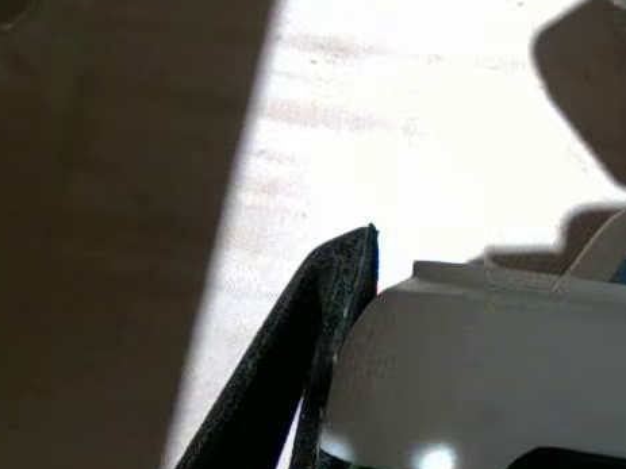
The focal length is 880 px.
Input: Depth of point x=621, y=156 from the viewer in inches? Number only.
Output: 9
Input: what is distance of point x=64, y=142 to the camera
Use inches. Number only.
Output: 11
Input: Depth estimate for point x=494, y=369, please. Use inches. Number only.
Output: 3
Input: So how far away from us is point x=475, y=160 in this picture in inches? Number only.
Output: 9
Input: Point x=39, y=298 or point x=465, y=245, farther from camera?
Output: point x=39, y=298
